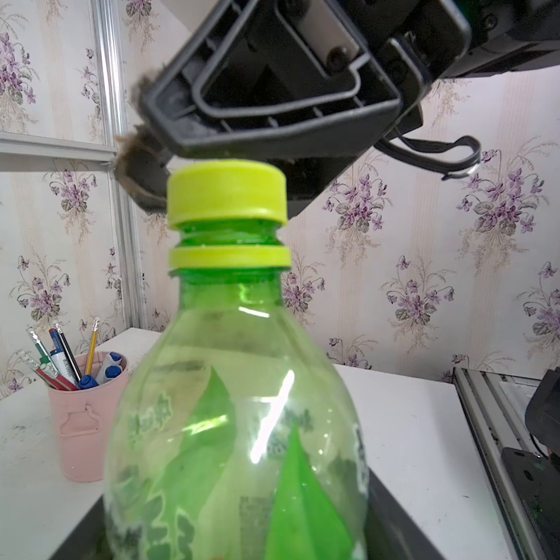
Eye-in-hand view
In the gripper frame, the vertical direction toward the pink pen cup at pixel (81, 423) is down.
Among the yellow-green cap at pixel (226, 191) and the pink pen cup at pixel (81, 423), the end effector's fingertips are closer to the yellow-green cap.
